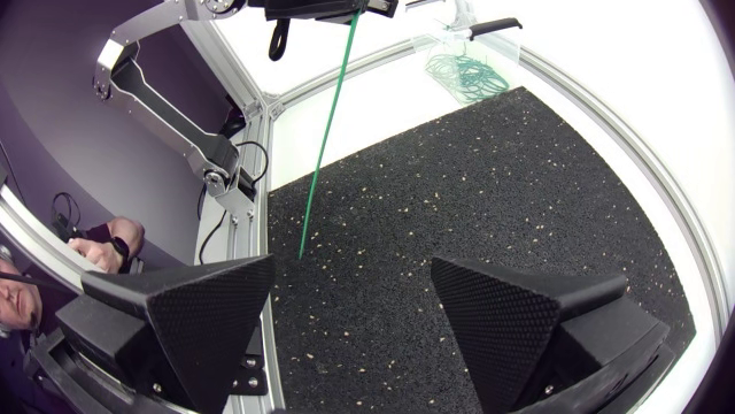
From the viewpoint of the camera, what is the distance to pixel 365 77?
2.288ft

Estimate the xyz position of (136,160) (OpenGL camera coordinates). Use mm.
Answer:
(-1392, 213, -1203)

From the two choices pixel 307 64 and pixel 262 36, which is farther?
pixel 307 64

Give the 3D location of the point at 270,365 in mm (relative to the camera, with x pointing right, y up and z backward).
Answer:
(-121, -240, -296)

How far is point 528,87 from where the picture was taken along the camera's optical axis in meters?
0.45

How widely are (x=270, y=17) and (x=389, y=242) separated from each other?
0.30 meters

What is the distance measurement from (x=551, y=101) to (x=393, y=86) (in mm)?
385

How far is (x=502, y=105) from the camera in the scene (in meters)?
0.43

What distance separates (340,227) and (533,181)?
0.31 meters

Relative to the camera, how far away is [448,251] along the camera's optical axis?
319 millimetres

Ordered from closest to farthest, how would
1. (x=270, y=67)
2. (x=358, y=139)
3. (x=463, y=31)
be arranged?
(x=463, y=31)
(x=358, y=139)
(x=270, y=67)

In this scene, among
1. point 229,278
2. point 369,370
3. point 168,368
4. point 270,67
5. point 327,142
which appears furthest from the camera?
point 270,67

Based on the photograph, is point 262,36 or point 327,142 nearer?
point 327,142

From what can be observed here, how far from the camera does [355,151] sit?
514 mm

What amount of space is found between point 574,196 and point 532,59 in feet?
1.25

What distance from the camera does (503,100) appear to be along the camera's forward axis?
1.442ft

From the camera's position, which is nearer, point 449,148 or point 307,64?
point 449,148

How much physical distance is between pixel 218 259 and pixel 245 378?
275 mm

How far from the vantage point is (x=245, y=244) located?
0.43m

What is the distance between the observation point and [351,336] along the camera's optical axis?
0.971 ft

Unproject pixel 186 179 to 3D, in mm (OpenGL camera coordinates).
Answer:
(-1266, 105, -1649)

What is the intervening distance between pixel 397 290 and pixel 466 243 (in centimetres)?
10.8

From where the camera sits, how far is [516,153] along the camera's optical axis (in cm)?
36.2
